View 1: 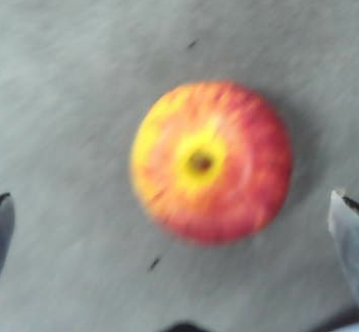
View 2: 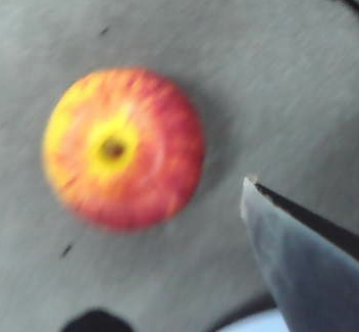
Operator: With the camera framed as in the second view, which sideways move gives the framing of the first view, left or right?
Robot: left
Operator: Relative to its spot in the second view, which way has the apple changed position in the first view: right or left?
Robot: right
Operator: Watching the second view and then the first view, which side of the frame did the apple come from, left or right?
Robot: left
